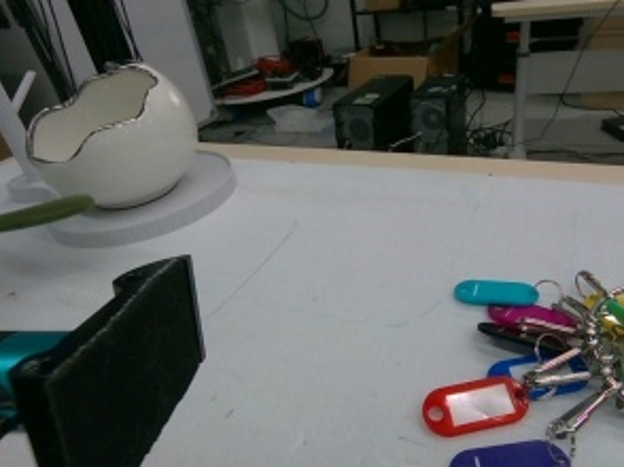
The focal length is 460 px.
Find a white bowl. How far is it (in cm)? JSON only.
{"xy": [111, 143], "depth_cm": 34.0}
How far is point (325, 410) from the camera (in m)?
0.22
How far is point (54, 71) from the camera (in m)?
1.19
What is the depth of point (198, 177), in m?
0.43
